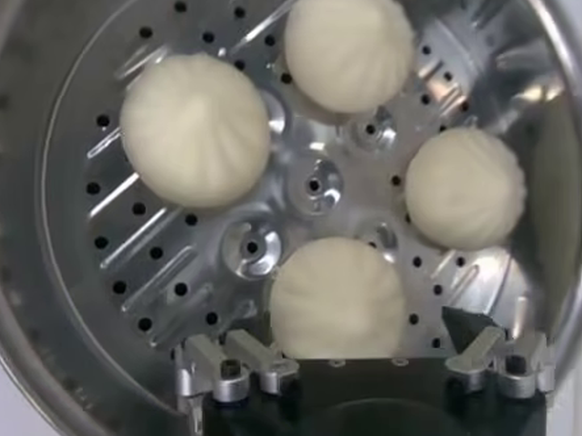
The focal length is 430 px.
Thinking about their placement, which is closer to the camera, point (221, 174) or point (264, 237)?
point (221, 174)

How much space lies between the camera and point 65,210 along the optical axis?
230 mm

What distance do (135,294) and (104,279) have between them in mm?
17

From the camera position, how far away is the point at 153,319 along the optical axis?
23.6cm

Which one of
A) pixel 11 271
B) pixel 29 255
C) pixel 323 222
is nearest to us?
pixel 11 271

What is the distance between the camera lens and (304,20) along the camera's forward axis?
22.0cm

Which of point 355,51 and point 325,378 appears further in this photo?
point 355,51

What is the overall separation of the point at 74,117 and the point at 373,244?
0.582 ft

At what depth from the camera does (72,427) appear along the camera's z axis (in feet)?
0.525

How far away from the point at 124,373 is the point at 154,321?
28 millimetres

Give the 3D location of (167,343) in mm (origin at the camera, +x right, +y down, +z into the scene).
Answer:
(-64, 66, 236)

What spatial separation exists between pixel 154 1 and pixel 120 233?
0.129 meters

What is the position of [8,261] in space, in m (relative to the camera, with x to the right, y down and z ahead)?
(-0.108, 0.017, 0.178)

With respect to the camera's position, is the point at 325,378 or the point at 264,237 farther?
the point at 264,237

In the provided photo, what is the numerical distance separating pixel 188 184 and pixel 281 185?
0.206 feet

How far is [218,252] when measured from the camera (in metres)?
0.245

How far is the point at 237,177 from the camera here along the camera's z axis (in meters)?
0.212

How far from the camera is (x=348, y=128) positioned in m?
0.263

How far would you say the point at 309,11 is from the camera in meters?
0.218

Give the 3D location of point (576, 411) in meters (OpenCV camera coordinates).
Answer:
(0.306, 0.209, 0.431)

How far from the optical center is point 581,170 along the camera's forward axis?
21.7 cm

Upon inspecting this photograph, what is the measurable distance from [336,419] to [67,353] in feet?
0.482

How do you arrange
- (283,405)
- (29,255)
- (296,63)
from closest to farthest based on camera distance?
(283,405) → (29,255) → (296,63)
